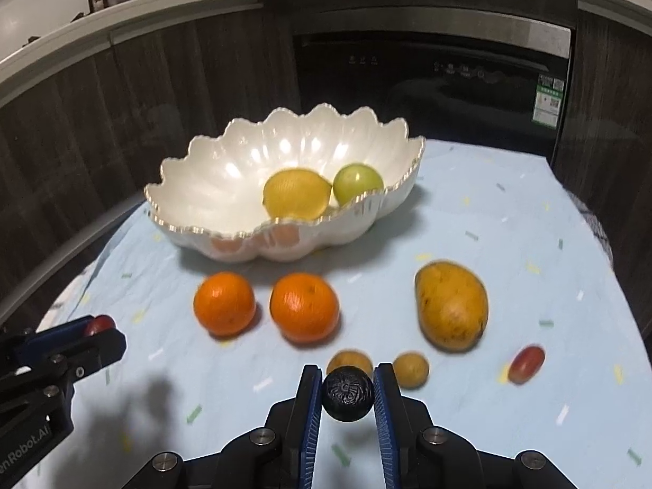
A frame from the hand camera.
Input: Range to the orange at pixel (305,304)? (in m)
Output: about 0.199 metres
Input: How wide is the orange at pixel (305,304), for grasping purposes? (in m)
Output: about 0.044 metres
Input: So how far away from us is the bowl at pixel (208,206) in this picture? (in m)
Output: about 0.332 metres
